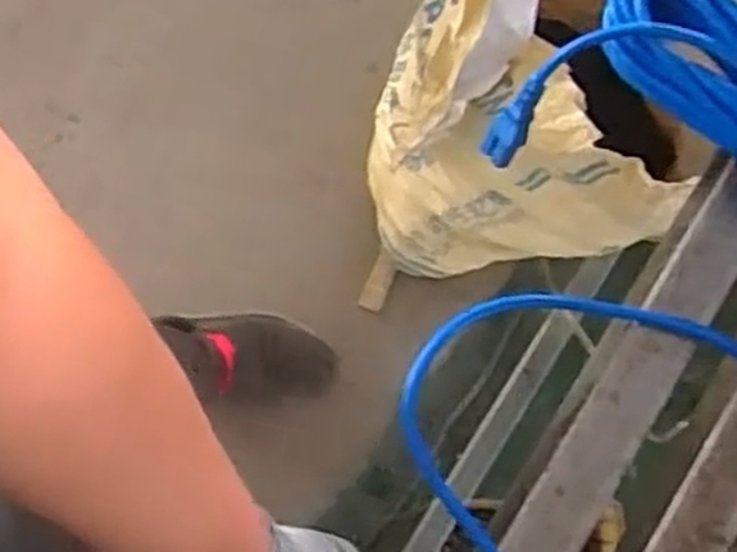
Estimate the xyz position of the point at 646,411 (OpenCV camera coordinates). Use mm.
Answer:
(151, 74, 543)

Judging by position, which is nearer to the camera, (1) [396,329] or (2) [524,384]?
(2) [524,384]

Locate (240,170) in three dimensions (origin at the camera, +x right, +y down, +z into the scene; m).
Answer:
(-0.206, -0.169, 1.507)

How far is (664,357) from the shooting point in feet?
1.814

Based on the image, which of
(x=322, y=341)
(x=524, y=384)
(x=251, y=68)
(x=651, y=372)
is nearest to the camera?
(x=651, y=372)

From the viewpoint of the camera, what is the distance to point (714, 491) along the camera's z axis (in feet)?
1.784

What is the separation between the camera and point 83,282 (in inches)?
11.94

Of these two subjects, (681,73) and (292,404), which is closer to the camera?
(681,73)

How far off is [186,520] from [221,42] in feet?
4.063

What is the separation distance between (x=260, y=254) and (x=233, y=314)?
13.9 cm

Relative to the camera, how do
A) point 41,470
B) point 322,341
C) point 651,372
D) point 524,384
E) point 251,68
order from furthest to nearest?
1. point 251,68
2. point 322,341
3. point 524,384
4. point 651,372
5. point 41,470

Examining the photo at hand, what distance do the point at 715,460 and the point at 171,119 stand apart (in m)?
1.167

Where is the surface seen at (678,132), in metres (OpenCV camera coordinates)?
(0.372, -0.174, 1.190)

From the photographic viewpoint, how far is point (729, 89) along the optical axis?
55.3 centimetres

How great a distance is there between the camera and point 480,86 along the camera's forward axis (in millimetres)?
893

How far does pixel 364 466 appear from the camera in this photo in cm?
133.7

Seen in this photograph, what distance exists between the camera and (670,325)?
551 millimetres

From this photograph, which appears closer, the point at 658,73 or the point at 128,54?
the point at 658,73

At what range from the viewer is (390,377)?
132.8cm

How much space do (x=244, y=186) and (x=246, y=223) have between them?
6.3 centimetres

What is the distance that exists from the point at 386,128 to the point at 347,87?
0.254 m

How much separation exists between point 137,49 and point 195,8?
0.119 meters

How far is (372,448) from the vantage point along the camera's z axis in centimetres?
133.3
